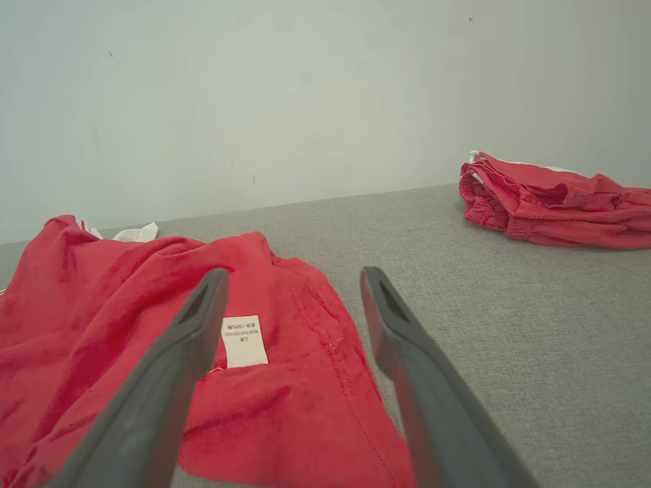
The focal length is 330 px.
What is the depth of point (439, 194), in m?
0.432
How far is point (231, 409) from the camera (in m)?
0.170
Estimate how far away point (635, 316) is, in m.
0.215
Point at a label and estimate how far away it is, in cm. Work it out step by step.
Location: (243, 341)
Edge pixels: (239, 316), (248, 366)
Span in the image = √((248 − 239)² + (366 − 316)²) = 51 px
Actual span ≈ 3.2 cm
Depth = focal length × actual span ÷ span in the image = 330 × 3.2 ÷ 51 = 20.7 cm
